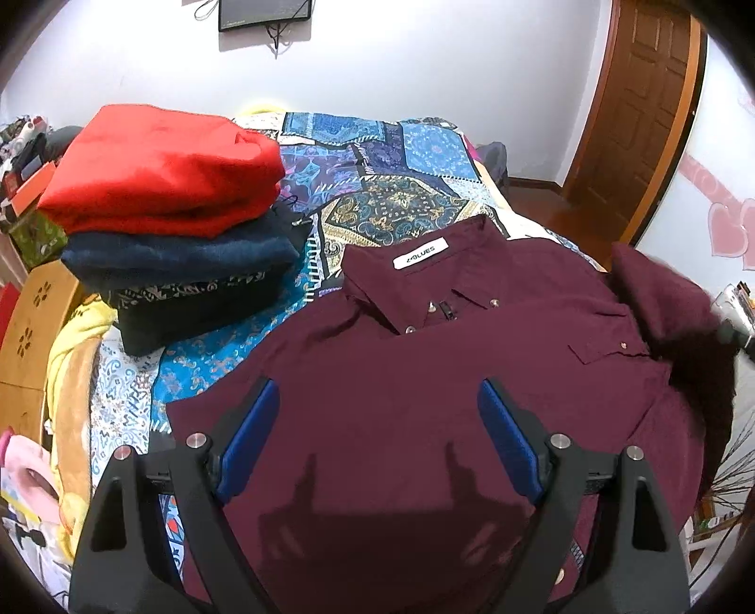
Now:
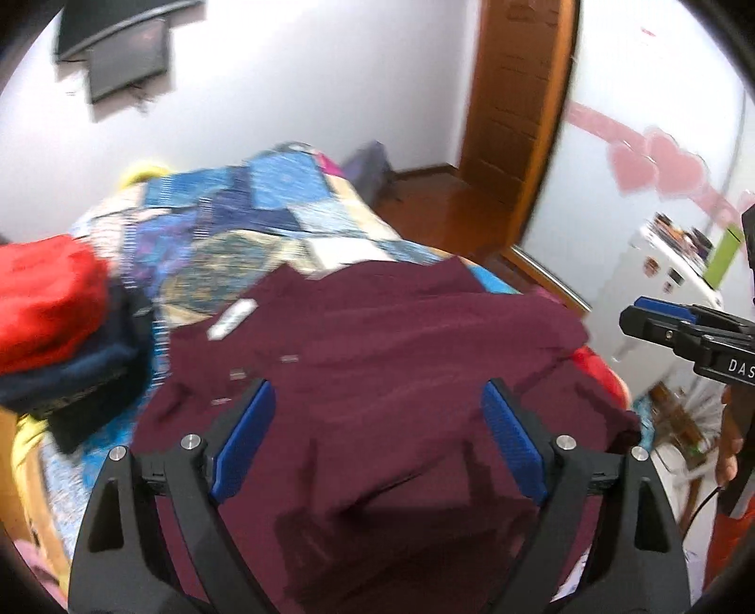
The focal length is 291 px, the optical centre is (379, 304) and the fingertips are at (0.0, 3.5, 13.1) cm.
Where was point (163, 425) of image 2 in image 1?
[311, 346]
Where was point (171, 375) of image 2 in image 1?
[337, 293]
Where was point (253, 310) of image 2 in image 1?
[448, 251]
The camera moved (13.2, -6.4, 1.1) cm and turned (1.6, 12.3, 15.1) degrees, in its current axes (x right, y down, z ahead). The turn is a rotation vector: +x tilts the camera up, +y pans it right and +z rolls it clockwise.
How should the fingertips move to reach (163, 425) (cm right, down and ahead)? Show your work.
Match in image 1: (311, 346)
Lens distortion: too large to triangulate
Estimated depth ≈ 22.1 cm
Right of the camera ≈ -22.5 cm
Down from the camera ≈ 12.6 cm
Offset = (right, down, depth) - fingertips = (-22.5, 12.6, 22.1) - (0.0, 3.5, 13.1) = (-22.5, 9.1, 9.0) cm
Would the fingertips close on that exact spot? no
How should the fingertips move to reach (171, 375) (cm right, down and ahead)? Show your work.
Match in image 1: (337, 293)
Lens distortion: too large to triangulate
Estimated depth ≈ 23.4 cm
Right of the camera ≈ -21.1 cm
Down from the camera ≈ 7.2 cm
Offset = (right, down, depth) - fingertips = (-21.1, 7.2, 23.4) - (0.0, 3.5, 13.1) = (-21.1, 3.7, 10.3) cm
Would the fingertips close on that exact spot? no
